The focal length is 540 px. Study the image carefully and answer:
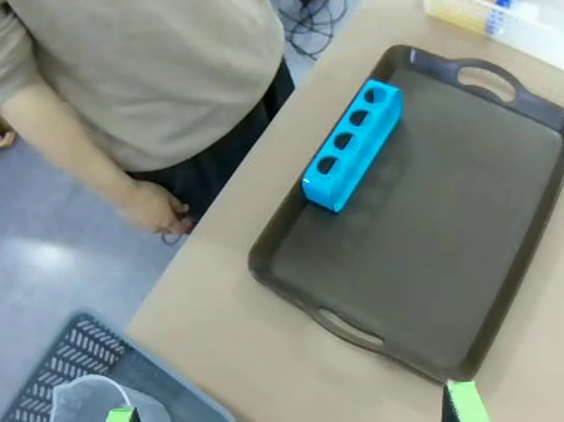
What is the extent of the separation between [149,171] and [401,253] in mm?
425

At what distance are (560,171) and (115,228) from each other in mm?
1543

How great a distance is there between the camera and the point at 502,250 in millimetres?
590

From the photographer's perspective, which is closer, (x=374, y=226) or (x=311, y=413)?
(x=311, y=413)

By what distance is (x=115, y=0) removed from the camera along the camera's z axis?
559 millimetres

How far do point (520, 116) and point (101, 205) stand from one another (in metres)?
1.564

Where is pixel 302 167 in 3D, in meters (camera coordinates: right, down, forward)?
(0.027, -0.057, 0.696)

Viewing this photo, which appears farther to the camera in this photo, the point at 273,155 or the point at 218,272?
the point at 273,155

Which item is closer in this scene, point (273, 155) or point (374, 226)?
point (374, 226)

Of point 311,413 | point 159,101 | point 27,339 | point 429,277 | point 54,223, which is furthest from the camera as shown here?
point 54,223

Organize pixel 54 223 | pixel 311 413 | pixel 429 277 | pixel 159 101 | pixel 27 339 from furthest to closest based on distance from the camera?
pixel 54 223, pixel 27 339, pixel 159 101, pixel 429 277, pixel 311 413

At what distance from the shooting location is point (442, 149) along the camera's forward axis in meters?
0.665

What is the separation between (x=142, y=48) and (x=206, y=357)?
0.377 meters

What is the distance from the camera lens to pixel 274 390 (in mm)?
572

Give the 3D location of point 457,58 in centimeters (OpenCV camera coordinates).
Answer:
(24.0, -21.0, 69.5)

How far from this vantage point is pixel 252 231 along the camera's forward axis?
0.667 metres

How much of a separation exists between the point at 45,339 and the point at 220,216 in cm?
129.9

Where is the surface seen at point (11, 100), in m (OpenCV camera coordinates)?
(-0.336, -0.146, 0.612)

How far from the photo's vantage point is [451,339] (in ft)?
1.829

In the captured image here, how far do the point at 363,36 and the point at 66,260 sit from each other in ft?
4.679

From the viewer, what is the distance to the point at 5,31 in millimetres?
538

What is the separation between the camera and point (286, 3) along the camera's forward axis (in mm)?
2145

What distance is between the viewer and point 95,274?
1760 millimetres
